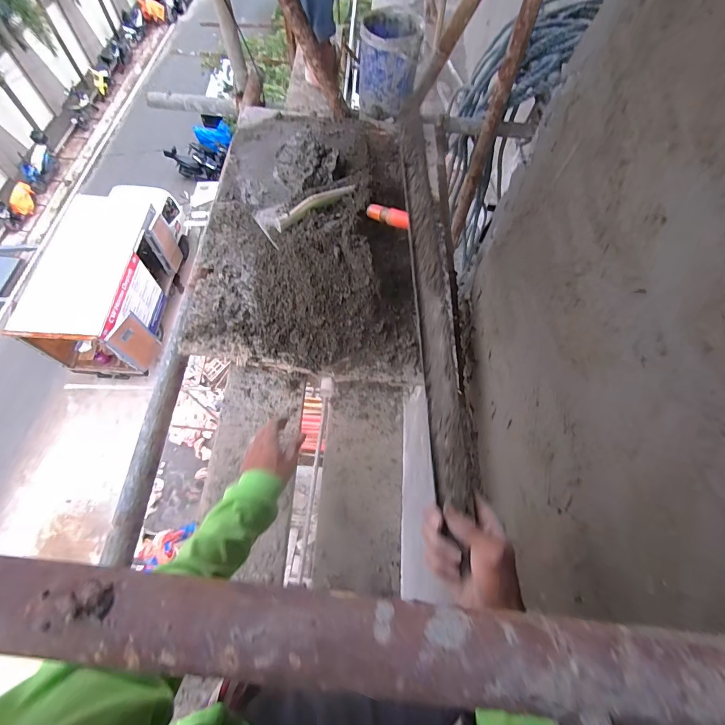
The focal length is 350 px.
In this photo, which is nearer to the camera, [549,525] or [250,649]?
[250,649]

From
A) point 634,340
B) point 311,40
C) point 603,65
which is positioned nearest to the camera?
point 634,340

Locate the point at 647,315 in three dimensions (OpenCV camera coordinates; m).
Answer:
(0.295, -0.049, 0.365)

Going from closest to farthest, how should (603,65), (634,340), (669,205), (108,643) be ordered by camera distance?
(108,643), (669,205), (634,340), (603,65)

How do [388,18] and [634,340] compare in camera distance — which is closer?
[634,340]

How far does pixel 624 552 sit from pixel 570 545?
97mm

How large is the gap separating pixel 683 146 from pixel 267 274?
2.206 ft

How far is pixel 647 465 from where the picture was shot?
35.0cm

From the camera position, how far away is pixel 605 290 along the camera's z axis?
42.8 centimetres

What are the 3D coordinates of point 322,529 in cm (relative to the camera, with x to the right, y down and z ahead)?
(-7.0, 28.9, 60.3)

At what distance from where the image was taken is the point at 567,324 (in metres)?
0.497

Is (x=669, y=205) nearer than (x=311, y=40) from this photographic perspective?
Yes

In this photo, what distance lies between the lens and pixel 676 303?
12.97 inches

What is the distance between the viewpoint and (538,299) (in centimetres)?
57.9

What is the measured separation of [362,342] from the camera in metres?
0.729

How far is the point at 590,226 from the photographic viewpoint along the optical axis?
460 mm

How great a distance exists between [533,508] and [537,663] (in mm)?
401

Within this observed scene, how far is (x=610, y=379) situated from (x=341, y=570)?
0.484 m

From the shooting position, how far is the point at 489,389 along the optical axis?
2.478 feet

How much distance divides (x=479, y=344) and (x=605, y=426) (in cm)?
42.2

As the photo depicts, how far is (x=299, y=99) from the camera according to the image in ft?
3.529

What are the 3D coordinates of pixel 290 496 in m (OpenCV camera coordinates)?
(-0.128, 0.237, 0.618)

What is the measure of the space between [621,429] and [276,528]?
51.4cm
